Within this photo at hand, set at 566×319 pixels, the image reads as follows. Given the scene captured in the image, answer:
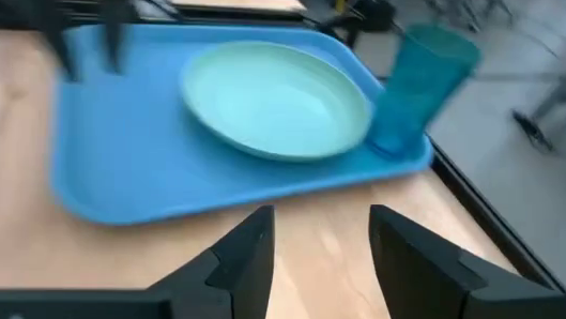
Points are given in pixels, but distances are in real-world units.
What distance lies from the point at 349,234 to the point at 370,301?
6.8 centimetres

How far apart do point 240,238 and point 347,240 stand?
0.284m

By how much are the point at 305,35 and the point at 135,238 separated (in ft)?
1.483

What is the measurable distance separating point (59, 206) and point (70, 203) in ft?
0.089

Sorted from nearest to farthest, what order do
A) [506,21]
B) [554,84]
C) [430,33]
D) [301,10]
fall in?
1. [430,33]
2. [301,10]
3. [554,84]
4. [506,21]

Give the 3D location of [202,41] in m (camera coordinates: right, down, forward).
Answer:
(-0.125, -0.185, 0.543)

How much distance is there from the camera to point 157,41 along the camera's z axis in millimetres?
515

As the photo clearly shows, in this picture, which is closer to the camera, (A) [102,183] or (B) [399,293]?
(B) [399,293]

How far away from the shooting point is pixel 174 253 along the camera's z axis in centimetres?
29.7

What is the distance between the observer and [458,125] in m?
2.286

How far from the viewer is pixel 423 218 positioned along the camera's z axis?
1.285 feet

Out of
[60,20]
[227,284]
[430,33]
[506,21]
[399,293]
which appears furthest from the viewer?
[506,21]

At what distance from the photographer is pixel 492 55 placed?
3350 mm

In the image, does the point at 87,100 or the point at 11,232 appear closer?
the point at 11,232

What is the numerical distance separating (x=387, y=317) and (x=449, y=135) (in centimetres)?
213.2

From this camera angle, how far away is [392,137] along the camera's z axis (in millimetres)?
434

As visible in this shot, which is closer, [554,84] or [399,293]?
[399,293]

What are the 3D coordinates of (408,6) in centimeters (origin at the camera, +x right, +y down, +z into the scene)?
(124.7, -151.7, 342.0)

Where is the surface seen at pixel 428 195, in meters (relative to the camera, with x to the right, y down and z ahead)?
(0.178, 0.044, 0.422)

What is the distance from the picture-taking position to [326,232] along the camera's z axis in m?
0.348

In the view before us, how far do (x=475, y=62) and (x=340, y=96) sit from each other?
0.187 metres

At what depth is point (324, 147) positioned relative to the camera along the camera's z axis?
1.426 feet

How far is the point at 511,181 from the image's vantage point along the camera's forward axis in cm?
200.0
